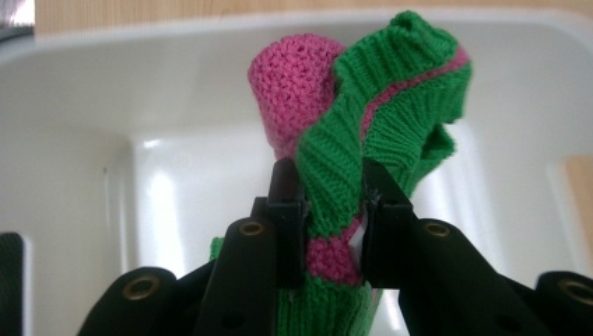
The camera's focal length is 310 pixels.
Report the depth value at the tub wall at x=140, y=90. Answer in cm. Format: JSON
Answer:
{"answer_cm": 14.9}
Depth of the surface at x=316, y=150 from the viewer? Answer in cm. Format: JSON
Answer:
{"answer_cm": 8.3}
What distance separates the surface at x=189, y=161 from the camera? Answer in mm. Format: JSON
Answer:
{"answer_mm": 203}
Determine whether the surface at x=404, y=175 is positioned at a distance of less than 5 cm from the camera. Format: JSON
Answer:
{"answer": false}
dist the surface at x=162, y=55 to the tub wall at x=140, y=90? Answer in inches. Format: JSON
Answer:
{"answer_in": 1.3}
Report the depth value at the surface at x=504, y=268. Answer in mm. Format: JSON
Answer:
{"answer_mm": 212}
